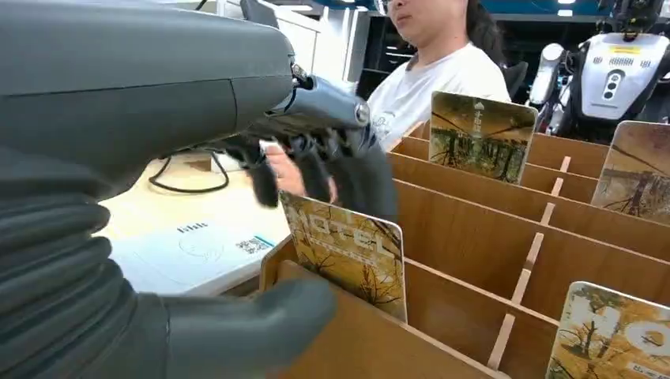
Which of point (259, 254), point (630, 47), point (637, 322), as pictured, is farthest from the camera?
point (630, 47)

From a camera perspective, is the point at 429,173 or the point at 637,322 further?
the point at 429,173

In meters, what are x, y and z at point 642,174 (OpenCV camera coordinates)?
(0.136, -0.008, 0.151)

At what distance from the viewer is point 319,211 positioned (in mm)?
124

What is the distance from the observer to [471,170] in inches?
7.54

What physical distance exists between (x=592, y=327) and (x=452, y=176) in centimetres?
11.6

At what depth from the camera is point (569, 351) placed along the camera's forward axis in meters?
0.092

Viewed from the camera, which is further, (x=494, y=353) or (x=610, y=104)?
(x=610, y=104)

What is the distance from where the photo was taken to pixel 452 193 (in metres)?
0.193

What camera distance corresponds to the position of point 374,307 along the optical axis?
0.425ft

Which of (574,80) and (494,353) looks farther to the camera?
(574,80)

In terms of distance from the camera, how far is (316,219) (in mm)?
128

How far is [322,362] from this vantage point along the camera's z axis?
147mm

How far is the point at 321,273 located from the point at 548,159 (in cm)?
15.5

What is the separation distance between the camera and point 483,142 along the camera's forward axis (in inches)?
7.01

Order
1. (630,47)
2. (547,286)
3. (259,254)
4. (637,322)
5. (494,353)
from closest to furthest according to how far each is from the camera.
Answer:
(637,322)
(494,353)
(547,286)
(259,254)
(630,47)

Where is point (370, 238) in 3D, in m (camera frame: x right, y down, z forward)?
(0.010, 0.016, 0.116)

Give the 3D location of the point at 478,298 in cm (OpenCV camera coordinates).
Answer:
(5.3, 4.1, 12.9)

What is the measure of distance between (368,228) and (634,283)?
0.373 ft

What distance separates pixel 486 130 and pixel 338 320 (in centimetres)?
11.8

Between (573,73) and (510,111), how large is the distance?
162.7cm

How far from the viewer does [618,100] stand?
1340mm

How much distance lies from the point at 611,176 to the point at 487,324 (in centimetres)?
9.6
